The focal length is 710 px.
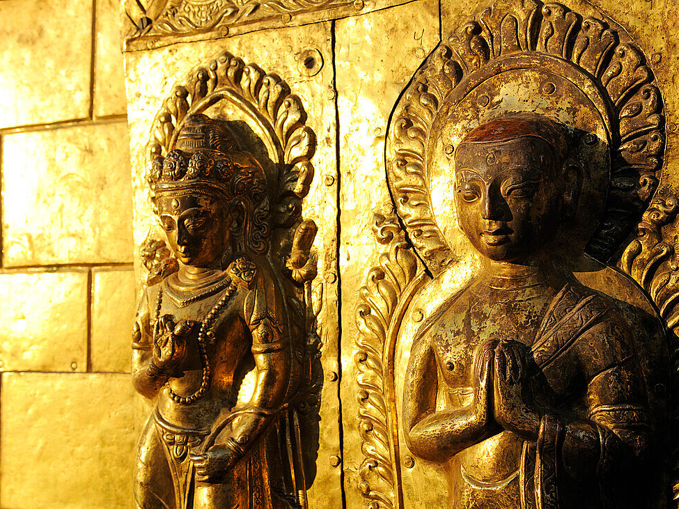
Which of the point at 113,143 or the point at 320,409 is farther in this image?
the point at 113,143

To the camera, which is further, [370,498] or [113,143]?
[113,143]

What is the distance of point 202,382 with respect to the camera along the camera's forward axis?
246 centimetres

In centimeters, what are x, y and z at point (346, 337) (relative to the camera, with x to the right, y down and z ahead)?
(2, 29, 247)

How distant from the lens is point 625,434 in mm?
1955

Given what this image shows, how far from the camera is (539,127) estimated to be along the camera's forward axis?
2106 millimetres

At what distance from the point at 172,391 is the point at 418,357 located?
0.89 metres

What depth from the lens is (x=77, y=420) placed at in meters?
2.95

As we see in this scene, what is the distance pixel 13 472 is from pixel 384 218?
1.98 metres

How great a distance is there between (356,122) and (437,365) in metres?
0.89

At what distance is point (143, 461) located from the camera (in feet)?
8.22

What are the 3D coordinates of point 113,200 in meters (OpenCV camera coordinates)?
(-0.95, -0.23, 2.97)

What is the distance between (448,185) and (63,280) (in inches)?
67.5

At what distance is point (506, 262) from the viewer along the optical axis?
2.18m

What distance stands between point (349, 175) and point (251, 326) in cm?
63

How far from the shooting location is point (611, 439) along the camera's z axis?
1.94 meters

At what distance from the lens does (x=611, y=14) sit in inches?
87.1

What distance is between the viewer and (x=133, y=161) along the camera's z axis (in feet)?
9.14

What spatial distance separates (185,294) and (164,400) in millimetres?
379

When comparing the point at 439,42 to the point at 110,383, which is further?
the point at 110,383

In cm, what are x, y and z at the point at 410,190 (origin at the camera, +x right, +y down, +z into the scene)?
(24, -22, 240)
